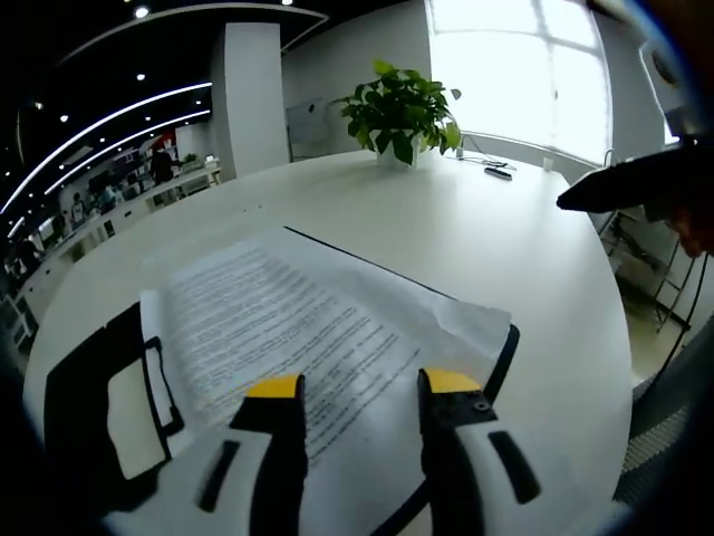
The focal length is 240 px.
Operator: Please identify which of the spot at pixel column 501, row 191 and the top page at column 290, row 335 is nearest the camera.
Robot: top page at column 290, row 335
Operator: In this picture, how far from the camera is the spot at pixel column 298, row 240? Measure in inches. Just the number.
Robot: 10.8
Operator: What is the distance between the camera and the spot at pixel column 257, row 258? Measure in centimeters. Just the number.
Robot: 24.1
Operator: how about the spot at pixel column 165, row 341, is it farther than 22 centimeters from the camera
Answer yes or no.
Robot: no
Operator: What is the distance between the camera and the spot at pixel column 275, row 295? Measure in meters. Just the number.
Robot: 0.185
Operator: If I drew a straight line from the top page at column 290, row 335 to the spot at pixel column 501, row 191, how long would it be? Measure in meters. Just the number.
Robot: 0.572
